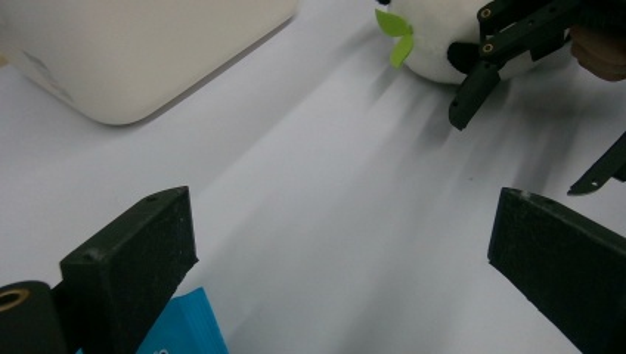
So how far away from us is the point at x=585, y=92 in this picture in millimetres?
=> 282
How far into the scene is the point at x=372, y=334, counting from the camera in millimetres?
=> 166
what is distance between the point at x=242, y=331 and the point at x=585, y=92
Use millimetres.
=> 339
How far is the point at x=188, y=230 from where the picture was taken in millimetres?
=> 91
Is the point at x=405, y=92 further away from the camera than the point at x=411, y=276? Write 1 for yes and 0 for no.
=> 1
From the viewpoint of this shot, is the point at x=15, y=193 under 400 millimeters away? Write 1 for yes and 0 for no.
=> 1
